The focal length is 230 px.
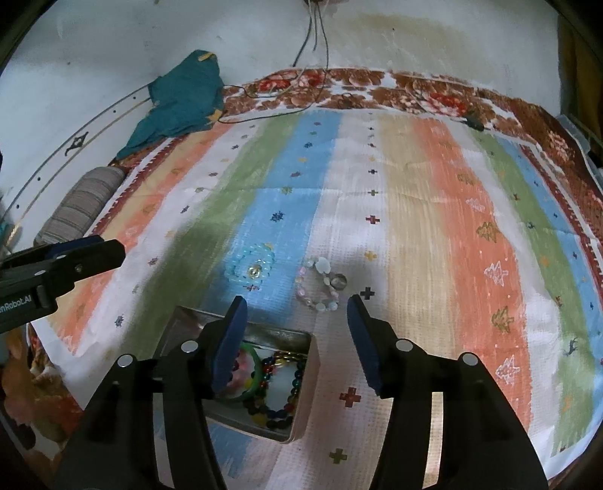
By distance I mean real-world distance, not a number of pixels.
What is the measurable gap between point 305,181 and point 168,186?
0.33m

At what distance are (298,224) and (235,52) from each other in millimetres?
993

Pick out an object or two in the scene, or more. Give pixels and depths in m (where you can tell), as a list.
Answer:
- striped bedspread (433, 225): 0.293 m
- pale-blue bead bracelet (251, 270)
- metal tin (307, 383): 0.157 m

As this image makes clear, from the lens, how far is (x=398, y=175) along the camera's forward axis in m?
0.37

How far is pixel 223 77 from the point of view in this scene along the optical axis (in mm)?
861

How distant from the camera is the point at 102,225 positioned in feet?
1.45

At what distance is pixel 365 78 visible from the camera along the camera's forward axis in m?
0.69

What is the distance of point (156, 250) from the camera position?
13.42 inches

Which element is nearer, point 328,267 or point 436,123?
point 328,267

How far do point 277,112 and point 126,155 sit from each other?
0.62m

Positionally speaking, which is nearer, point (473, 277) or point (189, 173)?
point (473, 277)

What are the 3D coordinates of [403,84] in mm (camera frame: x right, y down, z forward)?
(375, -589, 632)

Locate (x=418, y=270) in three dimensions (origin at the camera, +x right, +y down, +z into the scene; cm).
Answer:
(14.4, 3.0, 25.7)

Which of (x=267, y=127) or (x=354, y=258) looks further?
(x=267, y=127)

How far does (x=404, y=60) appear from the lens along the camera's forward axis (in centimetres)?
63.0

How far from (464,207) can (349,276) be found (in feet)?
0.77

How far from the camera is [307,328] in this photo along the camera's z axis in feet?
0.79

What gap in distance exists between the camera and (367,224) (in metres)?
0.31
